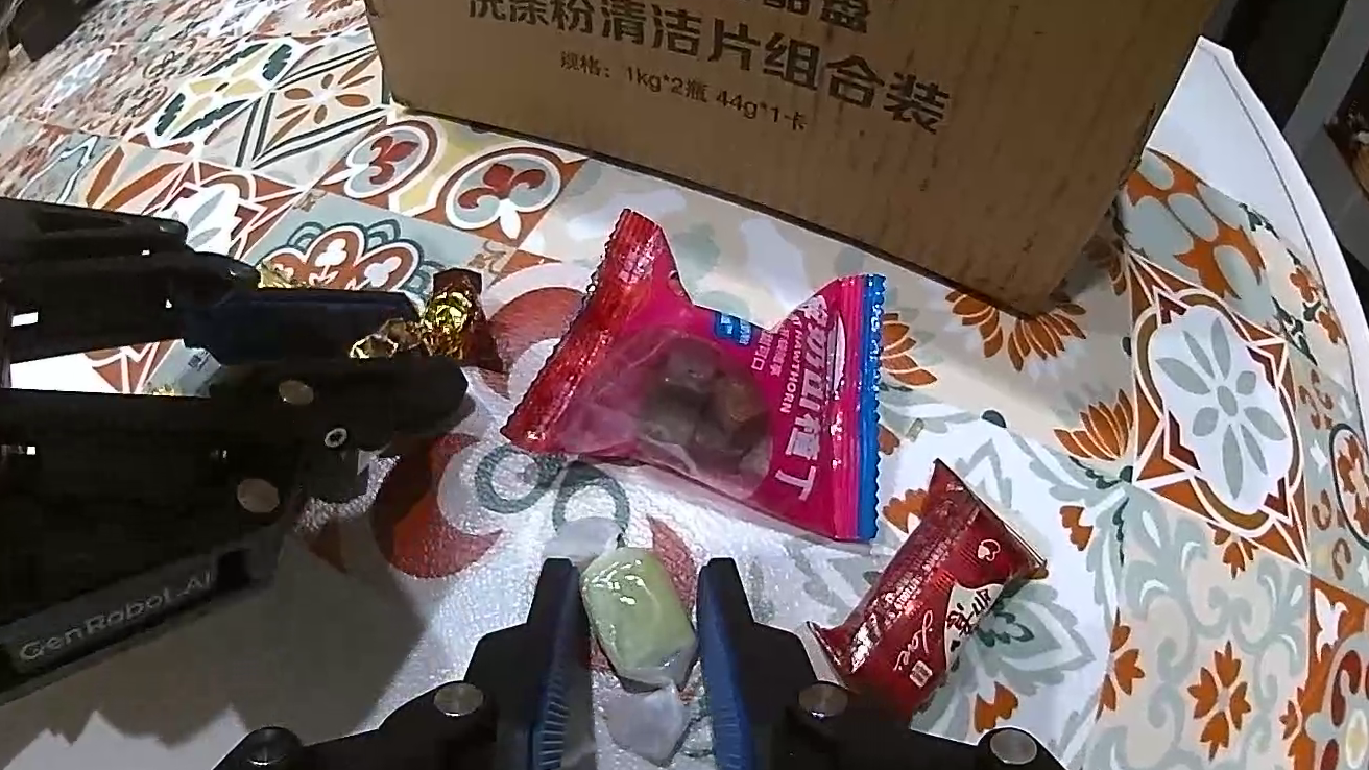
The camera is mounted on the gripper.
The dark red snack packet near x=955, y=563 is the target. Which way does the pale green candy near x=637, y=616 have to move in the image to reach it, right or left? Format: JSON
Answer:
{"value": "right"}
To get to the dark red snack packet near x=955, y=563, does the red candy packet near x=770, y=417 need to travel up or down in the frame? Format: JSON
Answer:
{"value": "down"}
what's the camera-frame offset from the red candy packet near x=770, y=417 to the pale green candy near x=637, y=616 (left/right, up/down, forward/back)? (in millimetres) Count left and down and forward as positive. Format: JSON
Answer:
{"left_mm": 25, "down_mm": 37, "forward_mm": -6}
is a 30 mm opening between the fingers too small for the pale green candy near x=637, y=616? Format: JSON
Answer:
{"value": false}
